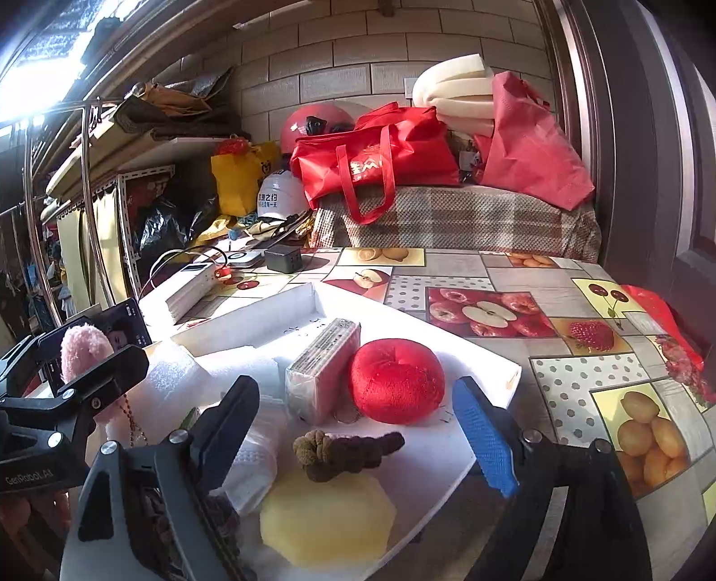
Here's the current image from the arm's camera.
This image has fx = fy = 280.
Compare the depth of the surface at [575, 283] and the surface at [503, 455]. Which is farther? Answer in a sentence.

Between the surface at [503, 455] and the surface at [575, 283], the one that lies farther from the camera is the surface at [575, 283].

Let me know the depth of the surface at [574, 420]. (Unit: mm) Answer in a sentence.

The z-distance from the camera to the surface at [574, 420] is 156 mm.

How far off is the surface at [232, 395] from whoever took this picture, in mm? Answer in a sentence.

Measured from the camera, the surface at [232, 395] is 87 mm away.

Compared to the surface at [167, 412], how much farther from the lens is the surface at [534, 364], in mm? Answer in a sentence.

In this image, the surface at [534, 364] is behind the surface at [167, 412] by roughly 104 mm.

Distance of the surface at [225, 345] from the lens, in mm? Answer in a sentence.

In camera coordinates, the surface at [225, 345] has a depth of 262 mm.

